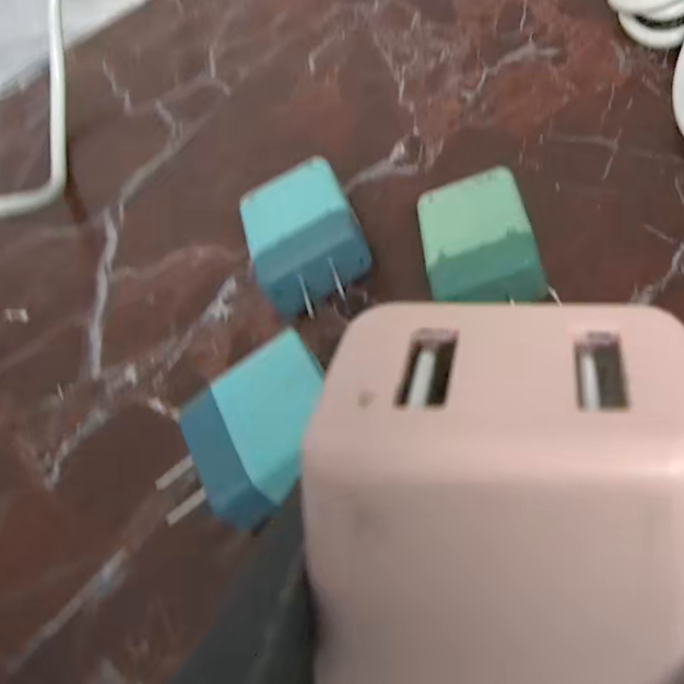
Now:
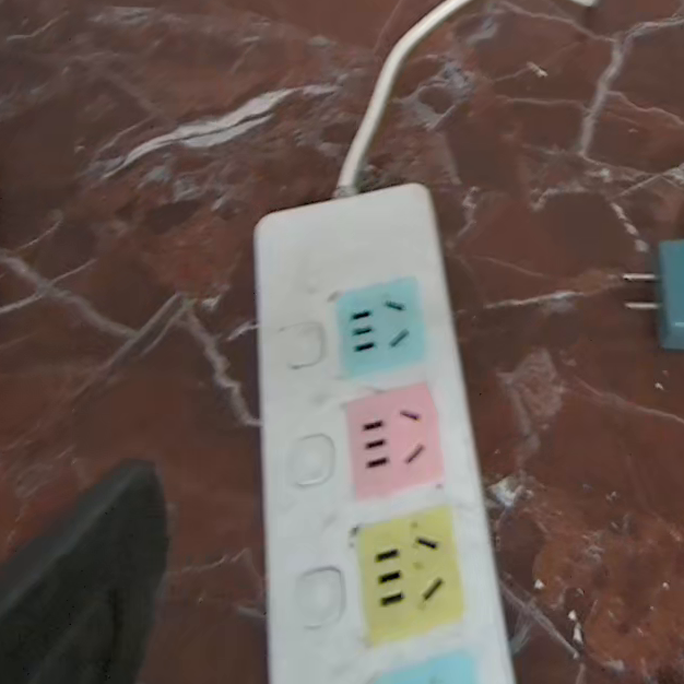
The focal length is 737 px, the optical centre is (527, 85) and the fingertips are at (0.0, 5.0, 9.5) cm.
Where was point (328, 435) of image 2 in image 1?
out of view
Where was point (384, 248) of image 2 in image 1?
out of view
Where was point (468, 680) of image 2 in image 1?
out of view
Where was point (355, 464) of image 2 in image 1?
out of view
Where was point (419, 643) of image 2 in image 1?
out of view
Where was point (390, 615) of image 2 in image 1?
out of view
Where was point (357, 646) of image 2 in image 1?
out of view
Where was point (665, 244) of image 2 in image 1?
[188, 409]
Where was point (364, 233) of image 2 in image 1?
out of view
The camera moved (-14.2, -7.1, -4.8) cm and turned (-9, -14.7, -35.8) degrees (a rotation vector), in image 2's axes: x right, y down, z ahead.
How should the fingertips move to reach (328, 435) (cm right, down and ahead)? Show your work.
In image 1: out of view, so can't triangulate
Depth by eye: about 28.5 cm
Right of the camera: about -7.7 cm
Down from the camera: about 12.7 cm
Offset = (right, down, depth) - fingertips = (-7.7, 12.7, 28.5) - (0.0, 5.0, 9.5) = (-7.7, 7.7, 19.0) cm
Would the fingertips close on that exact spot? no
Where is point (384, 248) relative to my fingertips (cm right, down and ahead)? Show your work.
In image 1: out of view, so can't triangulate
Depth by eye: about 32.8 cm
Right of the camera: about -6.4 cm
Down from the camera: about 6.8 cm
Offset = (right, down, depth) - fingertips = (-6.4, 6.8, 32.8) - (0.0, 5.0, 9.5) = (-6.4, 1.8, 23.3) cm
Would the fingertips close on that exact spot? no
